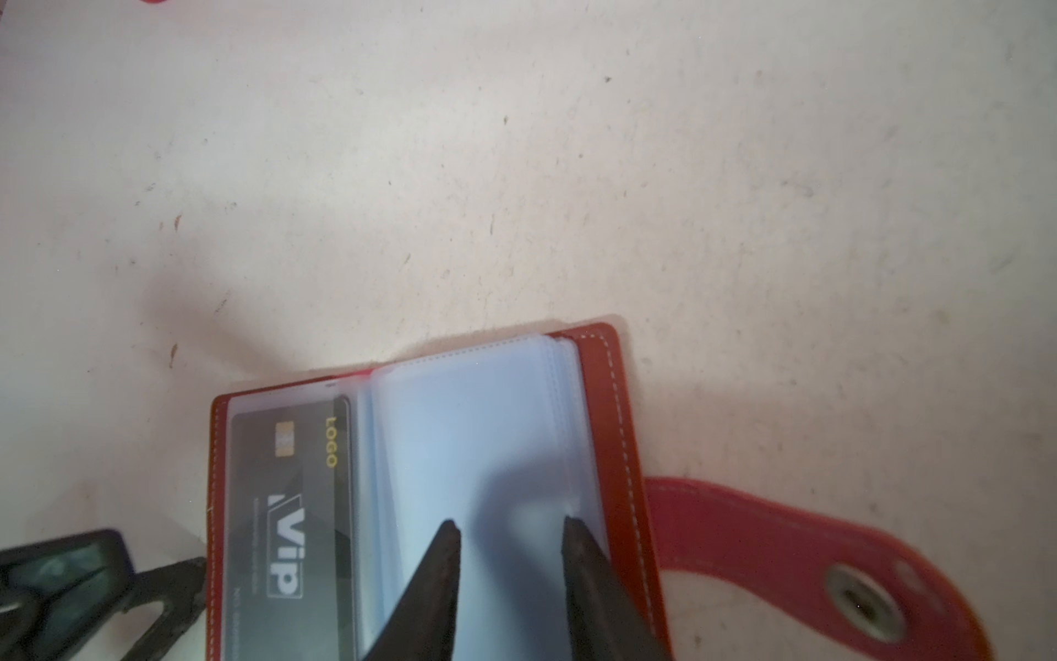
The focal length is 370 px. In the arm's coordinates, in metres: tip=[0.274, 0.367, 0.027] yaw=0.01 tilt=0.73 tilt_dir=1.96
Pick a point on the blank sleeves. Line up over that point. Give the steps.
Blank sleeves: at (474, 434)
Spot straight below the gripper: (523, 530)
Offset right in the image: about -0.015 m
Offset up in the image: about 0.024 m
Image right, in the arm's axes = (cos(yaw), sin(yaw)) = (cos(0.01), sin(0.01)) = (1.000, 0.010)
Image up, in the arm's axes = (-sin(yaw), cos(yaw)) = (-0.010, 1.000)
Move = offset right * image right + offset up * image up = -0.015 * (1.000, 0.010) + 0.024 * (-0.010, 1.000) = (-0.015, 0.024) m
Target = tip + move = (0.274, 0.367) + (-0.015, 0.024) = (0.259, 0.391) m
Length of the move = sqrt((-0.015)^2 + 0.024^2) = 0.028 m
Lined up before moving (within 0.02 m)? 0.028 >= 0.02, so no
